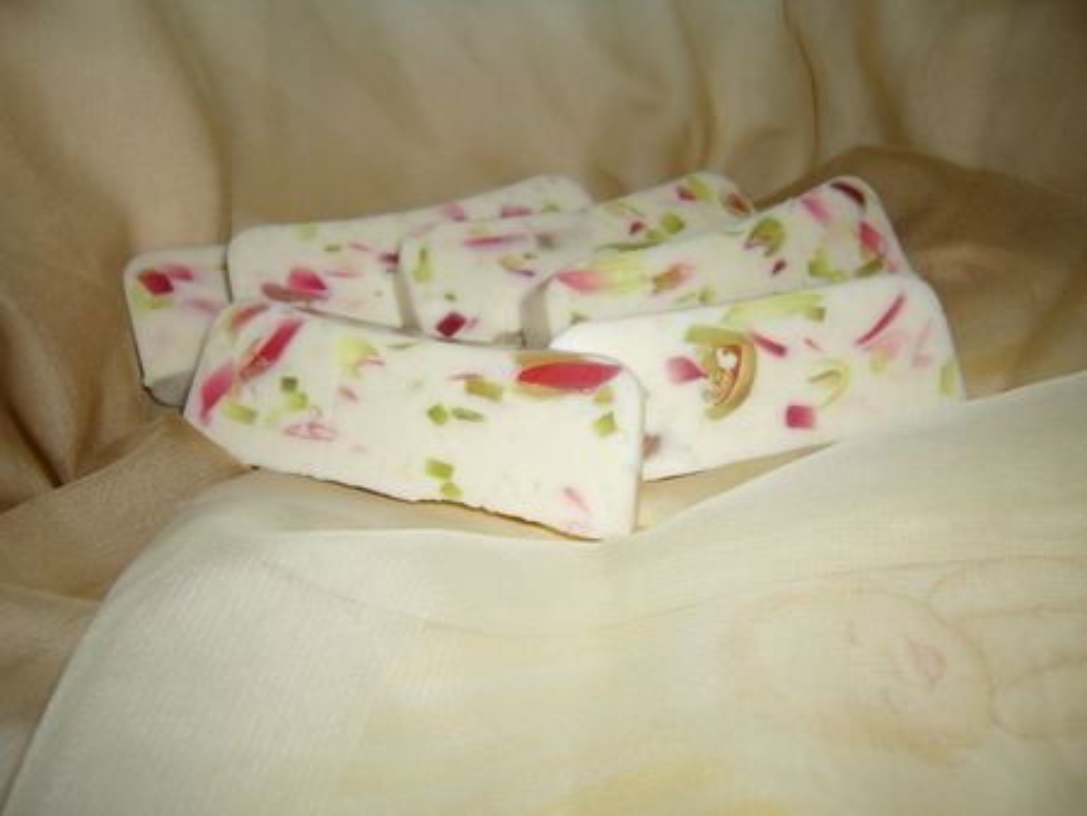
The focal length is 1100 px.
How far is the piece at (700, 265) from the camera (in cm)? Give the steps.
Edges: (521, 309), (895, 232)
Physical span ~ 9.1 cm
Span in the image = sqrt((895 - 521)**2 + (309 - 232)**2) = 382 px
Distance from the camera = focal length * physical span / span in the image = 1100 * 9.1 / 382 = 26.2 cm
